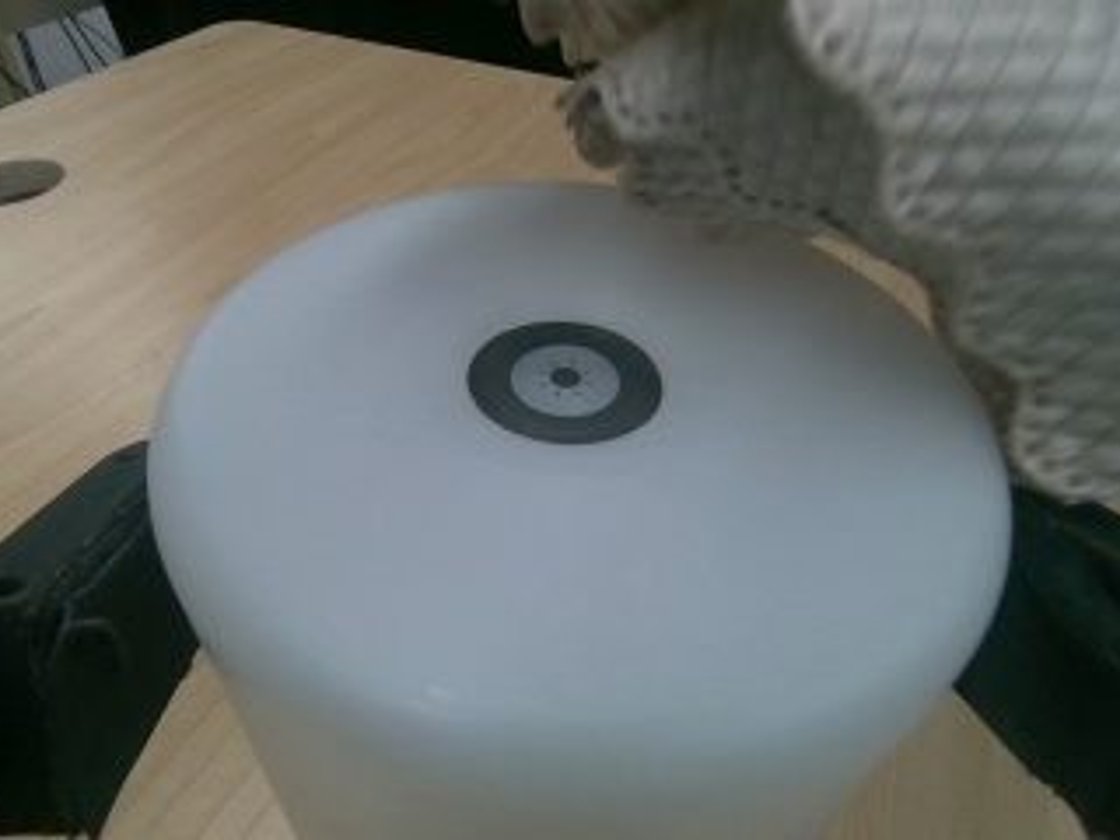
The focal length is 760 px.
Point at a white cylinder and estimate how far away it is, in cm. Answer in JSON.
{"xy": [593, 621], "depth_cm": 5.3}
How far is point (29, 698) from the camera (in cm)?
6.2
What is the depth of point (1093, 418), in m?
0.066
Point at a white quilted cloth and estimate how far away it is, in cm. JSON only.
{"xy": [960, 131], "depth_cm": 6.3}
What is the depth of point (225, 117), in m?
0.419
